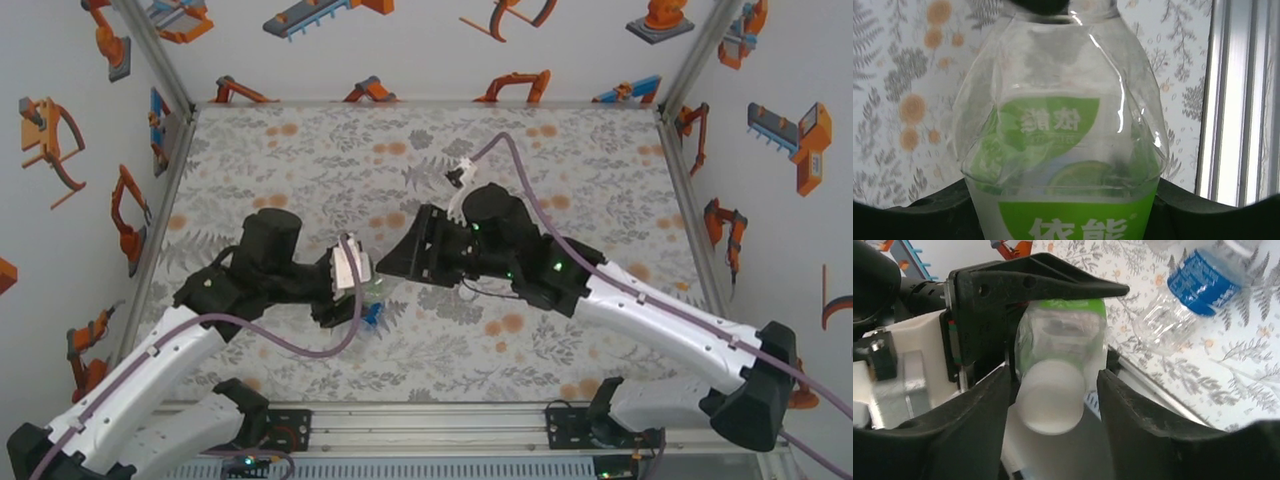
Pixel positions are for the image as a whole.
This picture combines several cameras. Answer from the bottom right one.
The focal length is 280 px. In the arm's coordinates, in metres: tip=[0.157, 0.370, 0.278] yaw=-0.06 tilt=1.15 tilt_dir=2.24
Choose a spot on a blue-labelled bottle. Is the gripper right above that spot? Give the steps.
Blue-labelled bottle: pixel (1204, 284)
Where the gripper would land: (1263, 339)
Error right in the image ≈ -0.033 m
Error up in the image ≈ 0.056 m
Image right, in the arm's axes = (cos(yaw), sin(yaw)) = (cos(-0.06), sin(-0.06)) = (0.998, -0.060)
Image up, in the arm's axes = (-sin(yaw), cos(yaw)) = (0.060, 0.998)
Move = error right × image right + error up × image up = -0.033 × (0.998, -0.060) + 0.056 × (0.060, 0.998) = (-0.030, 0.058) m
New position = tip + move = (0.157, 0.370) + (-0.030, 0.058) = (0.127, 0.428) m
Distance to move = √((-0.030)² + 0.058²) = 0.065 m
Lined up (within 0.02 m)? 0.065 ≥ 0.02, so no
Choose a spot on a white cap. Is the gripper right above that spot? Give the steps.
White cap: pixel (1049, 395)
Where the gripper would land: (1263, 339)
Error right in the image ≈ 0.017 m (measured parallel to the ground, though from here the point appears left of the landing spot)
Error up in the image ≈ -0.005 m
Image right, in the arm's axes = (cos(yaw), sin(yaw)) = (cos(-0.06), sin(-0.06)) = (0.998, -0.060)
Image up, in the arm's axes = (-sin(yaw), cos(yaw)) = (0.060, 0.998)
Move = error right × image right + error up × image up = 0.017 × (0.998, -0.060) + (-0.005) × (0.060, 0.998) = (0.017, -0.006) m
New position = tip + move = (0.157, 0.370) + (0.017, -0.006) = (0.174, 0.364) m
Distance to move = √(0.017² + (-0.006)²) = 0.018 m
Lined up (within 0.02 m)? 0.018 < 0.02, so yes
